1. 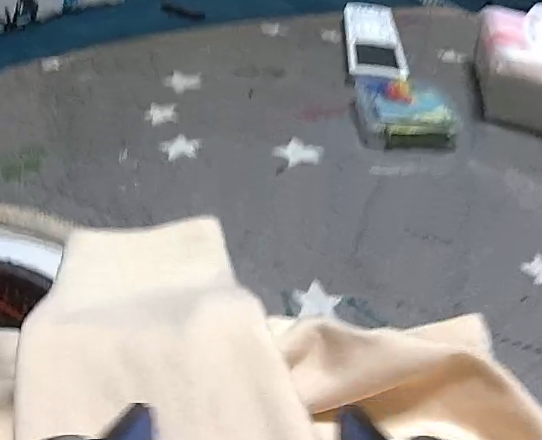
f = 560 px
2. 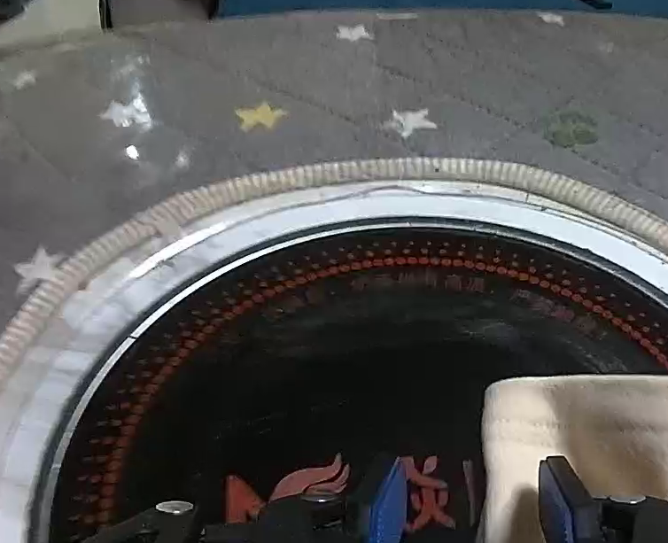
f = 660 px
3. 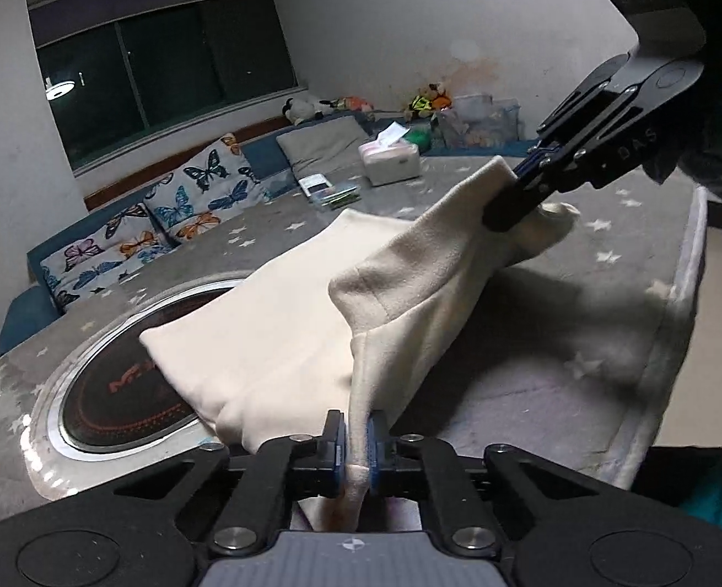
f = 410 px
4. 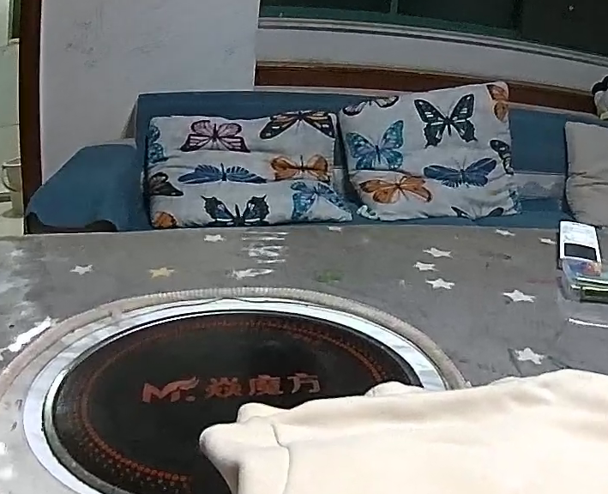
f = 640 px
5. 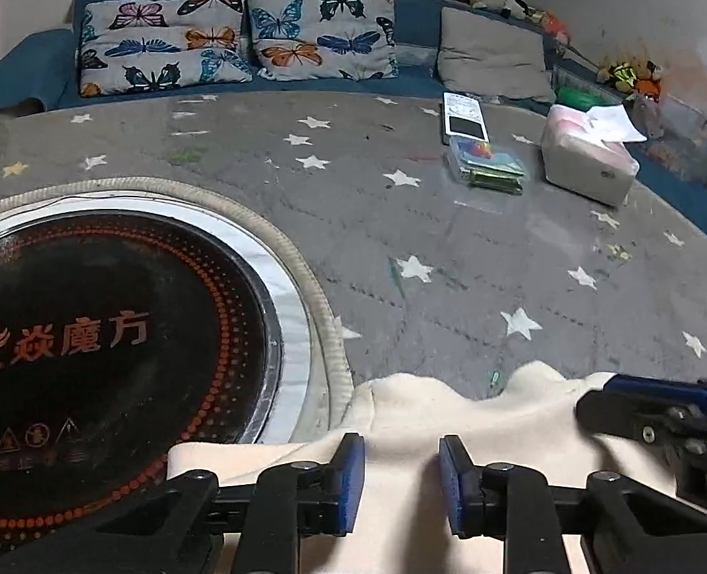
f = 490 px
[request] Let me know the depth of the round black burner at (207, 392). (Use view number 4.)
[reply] The round black burner at (207, 392) sits about 38.8 centimeters away.
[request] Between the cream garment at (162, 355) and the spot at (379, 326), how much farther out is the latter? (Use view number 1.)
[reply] The spot at (379, 326) is farther by 6.3 centimeters.
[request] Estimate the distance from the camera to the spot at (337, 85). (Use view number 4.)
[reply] Its depth is about 239.1 centimeters.
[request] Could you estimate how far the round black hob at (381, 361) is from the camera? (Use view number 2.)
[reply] I'd say 21.9 centimeters.
